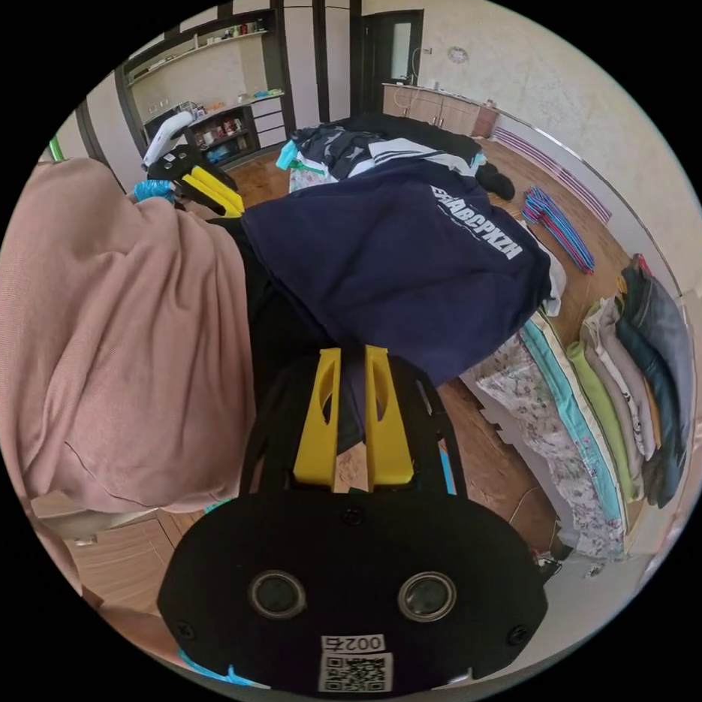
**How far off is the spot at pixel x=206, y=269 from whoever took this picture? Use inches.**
That's 6.3 inches.

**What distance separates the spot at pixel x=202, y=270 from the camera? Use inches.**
Close to 6.1 inches.

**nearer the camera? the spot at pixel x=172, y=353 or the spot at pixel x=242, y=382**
The spot at pixel x=172, y=353 is closer to the camera.

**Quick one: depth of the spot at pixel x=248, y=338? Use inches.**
About 7.1 inches from the camera.

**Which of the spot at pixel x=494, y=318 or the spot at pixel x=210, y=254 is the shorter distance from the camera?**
The spot at pixel x=210, y=254, I think.

